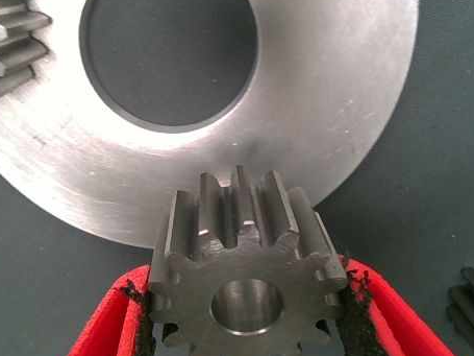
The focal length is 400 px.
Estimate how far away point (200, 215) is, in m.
0.081
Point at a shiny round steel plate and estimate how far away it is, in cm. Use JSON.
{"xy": [338, 24], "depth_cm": 10.9}
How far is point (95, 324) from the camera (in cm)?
7.3
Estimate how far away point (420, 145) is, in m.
0.132
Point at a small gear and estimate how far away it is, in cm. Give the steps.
Location: (266, 233)
Edge pixels: (152, 312), (324, 229)
Span in pixels = √((324 − 152)² + (312 − 229)²) = 191 px
True span ≈ 4.0 cm
Distance from the camera = focal length × true span / span in pixels = 400 × 4.0 / 191 = 8.4 cm
